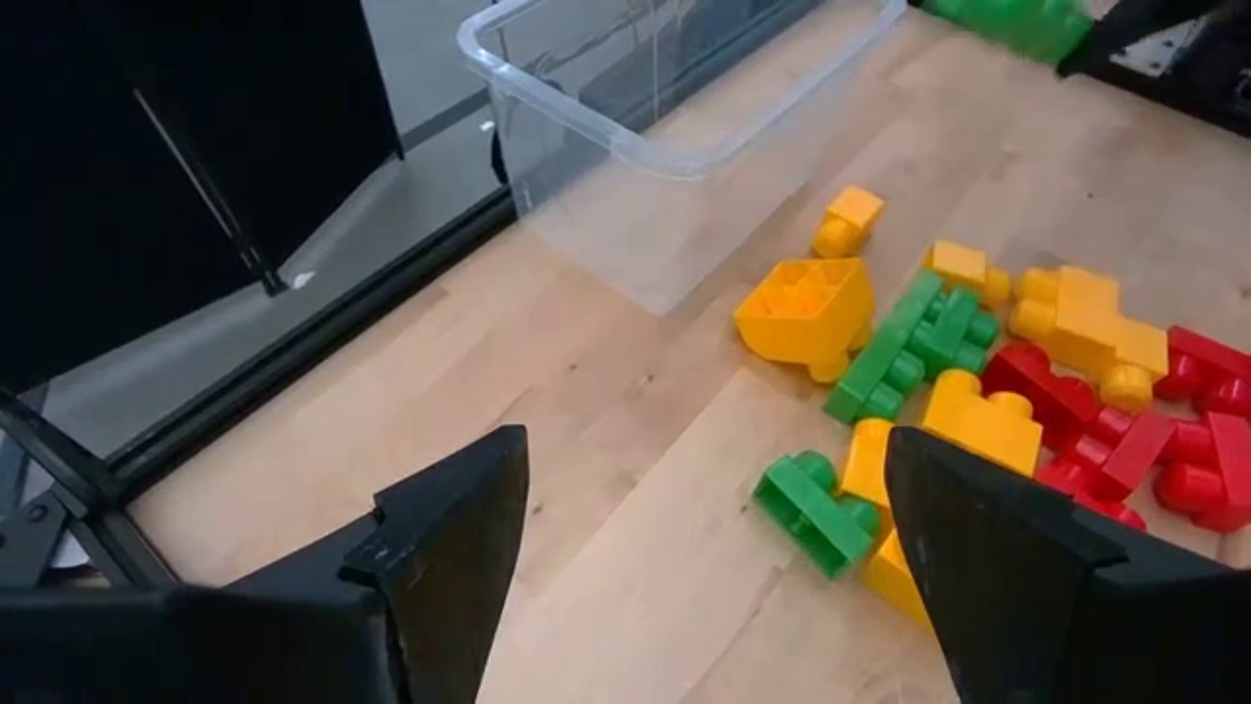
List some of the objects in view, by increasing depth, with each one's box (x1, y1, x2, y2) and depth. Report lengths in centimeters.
clear plastic bin: [457, 0, 905, 313]; 31.5 cm
green toy block: [753, 452, 880, 577]; 33.6 cm
red toy block: [1036, 407, 1175, 503]; 35.4 cm
yellow toy block: [921, 370, 1042, 477]; 36.7 cm
red toy block: [981, 342, 1100, 450]; 37.7 cm
yellow toy block: [733, 258, 874, 383]; 38.2 cm
green toy block: [825, 272, 942, 424]; 39.2 cm
red toy block: [1153, 327, 1251, 418]; 40.0 cm
green toy block: [907, 287, 999, 379]; 40.6 cm
yellow toy block: [1009, 266, 1169, 411]; 41.7 cm
yellow toy block: [923, 241, 1011, 307]; 44.3 cm
yellow toy block: [813, 186, 884, 258]; 45.8 cm

